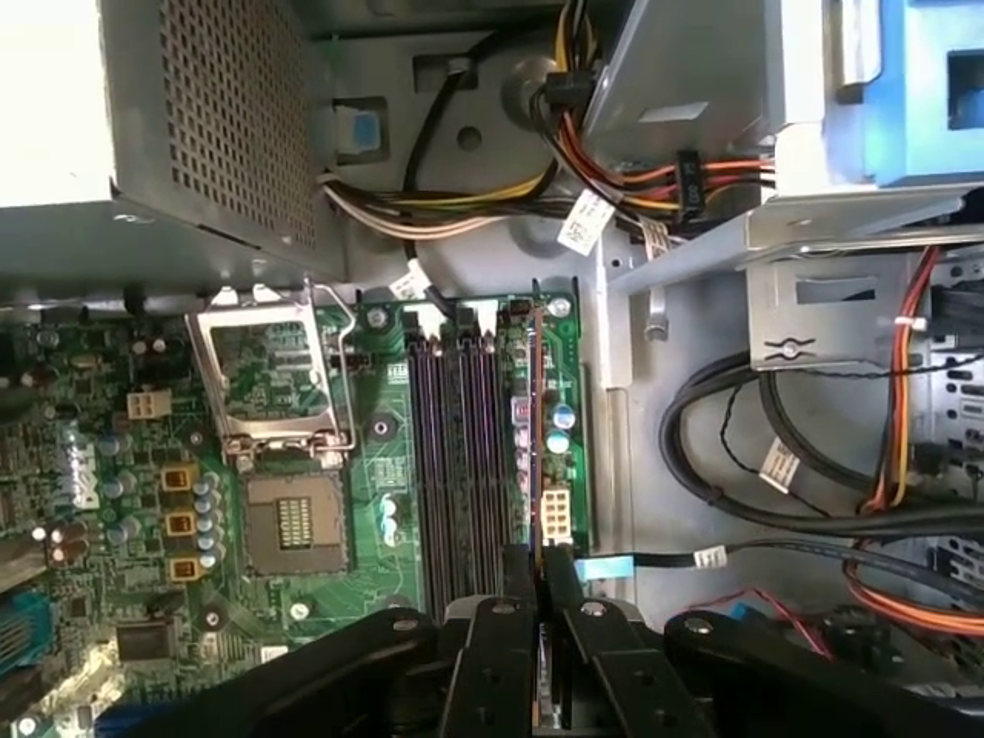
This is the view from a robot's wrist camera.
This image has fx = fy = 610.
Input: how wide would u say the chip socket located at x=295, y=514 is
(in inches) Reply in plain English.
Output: I'd put it at 1.5 inches.
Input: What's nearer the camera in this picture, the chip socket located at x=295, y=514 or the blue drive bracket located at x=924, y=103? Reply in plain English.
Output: The closer one is the blue drive bracket.
